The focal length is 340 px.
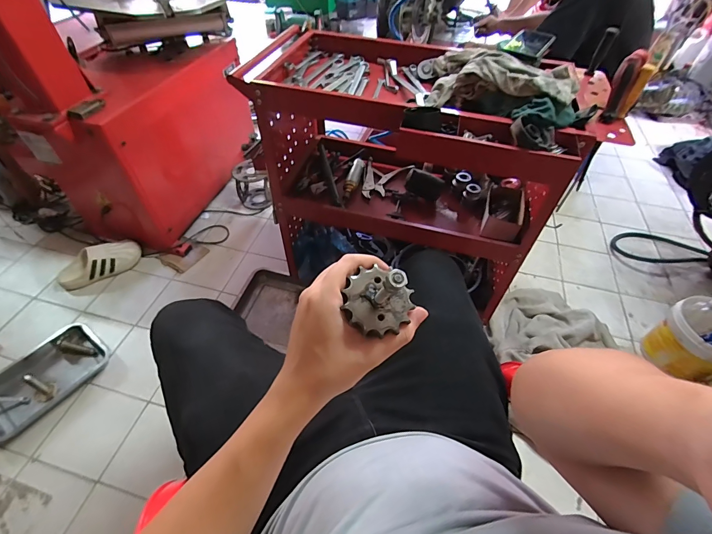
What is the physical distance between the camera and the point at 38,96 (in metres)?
0.84

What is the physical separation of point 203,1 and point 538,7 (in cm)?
168.1

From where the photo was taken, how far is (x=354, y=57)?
875 millimetres

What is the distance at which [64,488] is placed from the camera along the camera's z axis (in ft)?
2.66

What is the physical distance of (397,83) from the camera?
0.80 metres

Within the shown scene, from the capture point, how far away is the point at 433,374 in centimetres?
47.9

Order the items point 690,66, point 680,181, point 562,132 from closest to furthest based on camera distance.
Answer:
point 562,132
point 680,181
point 690,66

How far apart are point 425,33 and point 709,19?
1383 mm

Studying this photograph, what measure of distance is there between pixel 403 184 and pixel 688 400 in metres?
0.91

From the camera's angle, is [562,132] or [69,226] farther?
[69,226]

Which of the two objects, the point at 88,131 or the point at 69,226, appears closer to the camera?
the point at 88,131

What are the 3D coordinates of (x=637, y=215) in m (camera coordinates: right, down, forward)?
(1.147, -0.210, 1.398)

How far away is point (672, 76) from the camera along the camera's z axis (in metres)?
1.74

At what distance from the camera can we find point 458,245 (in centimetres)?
88.6

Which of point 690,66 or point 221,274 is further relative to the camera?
point 690,66

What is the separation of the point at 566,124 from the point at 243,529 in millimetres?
715

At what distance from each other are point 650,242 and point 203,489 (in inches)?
64.68

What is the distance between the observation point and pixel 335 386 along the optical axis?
0.842 feet

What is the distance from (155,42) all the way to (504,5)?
181.4 centimetres

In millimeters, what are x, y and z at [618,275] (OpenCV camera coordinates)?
(956, 32, 1249)

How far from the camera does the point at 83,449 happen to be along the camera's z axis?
86.6cm

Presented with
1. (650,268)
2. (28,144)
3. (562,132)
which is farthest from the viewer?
(650,268)

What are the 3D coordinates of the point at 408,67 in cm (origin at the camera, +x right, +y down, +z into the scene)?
(12.7, -48.5, 83.3)
